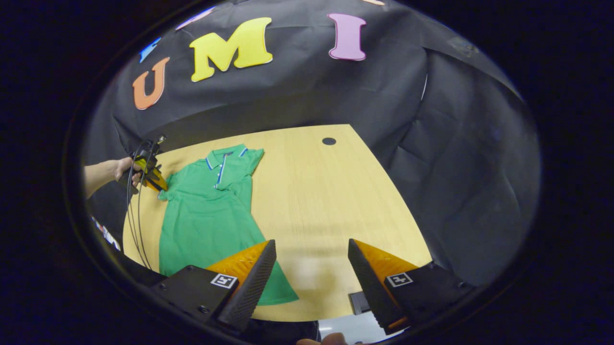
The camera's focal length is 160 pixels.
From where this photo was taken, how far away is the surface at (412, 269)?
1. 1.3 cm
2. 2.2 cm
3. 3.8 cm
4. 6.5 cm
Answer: 4. 6.5 cm
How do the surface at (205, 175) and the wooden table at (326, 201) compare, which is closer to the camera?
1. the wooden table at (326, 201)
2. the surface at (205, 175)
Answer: 1. the wooden table at (326, 201)
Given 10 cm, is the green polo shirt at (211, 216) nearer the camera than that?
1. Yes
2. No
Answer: 2. No
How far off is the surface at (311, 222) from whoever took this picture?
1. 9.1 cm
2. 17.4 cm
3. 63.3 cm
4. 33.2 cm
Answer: 4. 33.2 cm
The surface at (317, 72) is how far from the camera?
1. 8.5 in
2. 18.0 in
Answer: 2. 18.0 in
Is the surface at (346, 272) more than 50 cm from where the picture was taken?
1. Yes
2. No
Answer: 2. No
